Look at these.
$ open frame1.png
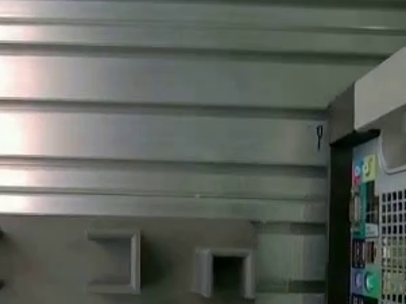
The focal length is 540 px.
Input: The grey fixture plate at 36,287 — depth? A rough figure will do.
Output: roughly 0.34 m
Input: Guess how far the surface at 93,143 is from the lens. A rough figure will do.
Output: roughly 0.37 m
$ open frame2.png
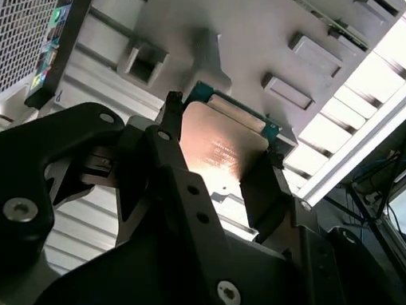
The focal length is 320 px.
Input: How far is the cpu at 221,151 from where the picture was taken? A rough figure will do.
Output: roughly 0.15 m
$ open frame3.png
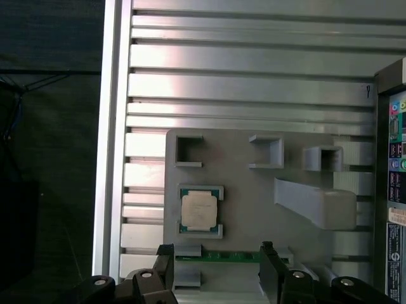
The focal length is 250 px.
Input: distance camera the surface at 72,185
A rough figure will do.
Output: roughly 1.19 m
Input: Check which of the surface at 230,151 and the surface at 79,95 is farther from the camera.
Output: the surface at 79,95
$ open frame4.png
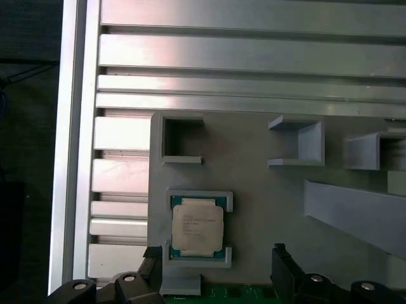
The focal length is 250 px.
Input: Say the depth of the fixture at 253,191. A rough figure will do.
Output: roughly 0.23 m
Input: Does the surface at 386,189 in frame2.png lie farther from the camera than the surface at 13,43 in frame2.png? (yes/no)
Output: yes
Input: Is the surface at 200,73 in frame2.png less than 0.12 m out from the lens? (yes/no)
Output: no
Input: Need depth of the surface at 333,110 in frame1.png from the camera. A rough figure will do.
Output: roughly 0.37 m
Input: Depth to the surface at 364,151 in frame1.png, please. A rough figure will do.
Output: roughly 0.35 m
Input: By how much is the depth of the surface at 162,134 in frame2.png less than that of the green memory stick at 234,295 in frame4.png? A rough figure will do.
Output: 0.10 m
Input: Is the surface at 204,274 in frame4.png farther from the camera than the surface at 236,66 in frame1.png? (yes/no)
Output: no
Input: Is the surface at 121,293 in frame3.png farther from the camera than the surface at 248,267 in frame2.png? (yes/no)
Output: yes
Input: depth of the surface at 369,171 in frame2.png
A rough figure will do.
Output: roughly 1.35 m
